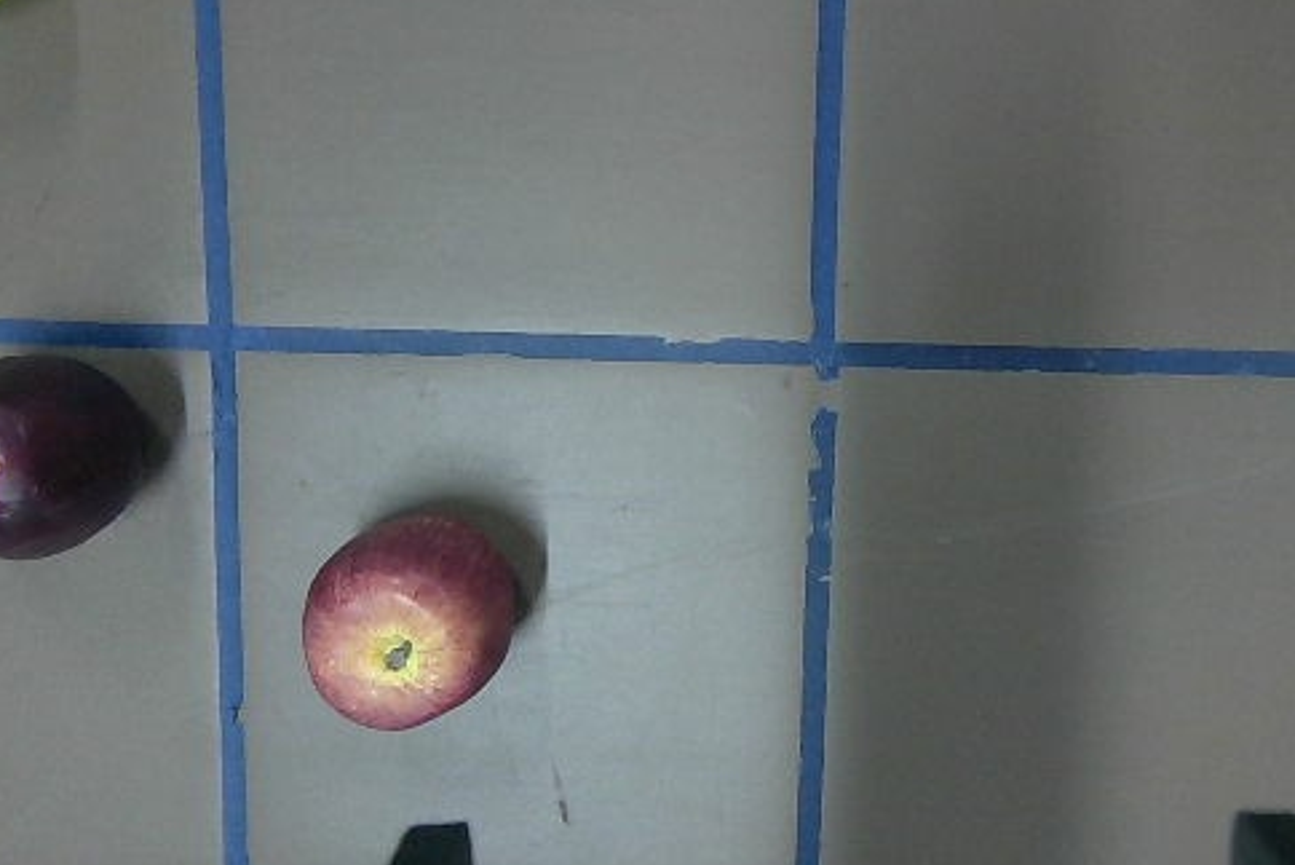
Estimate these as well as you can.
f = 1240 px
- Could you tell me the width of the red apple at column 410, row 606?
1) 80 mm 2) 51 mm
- 1
